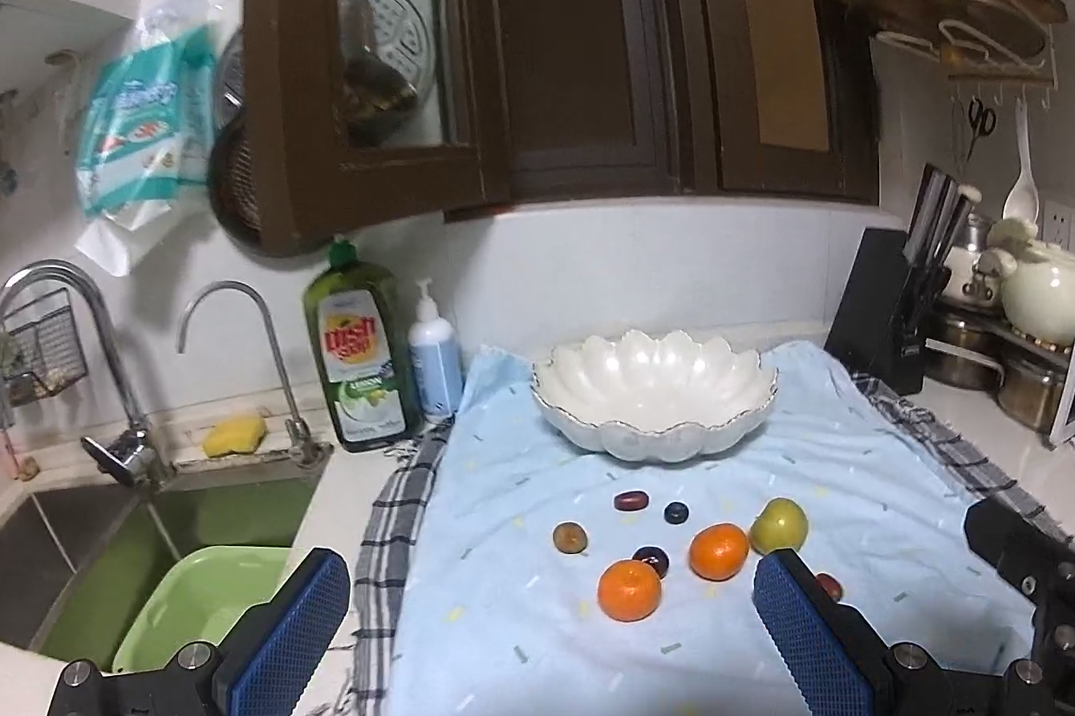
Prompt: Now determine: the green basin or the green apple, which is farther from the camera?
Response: The green basin

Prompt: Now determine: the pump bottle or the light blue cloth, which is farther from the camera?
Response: The pump bottle

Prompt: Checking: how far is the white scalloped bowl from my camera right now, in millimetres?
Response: 638 millimetres

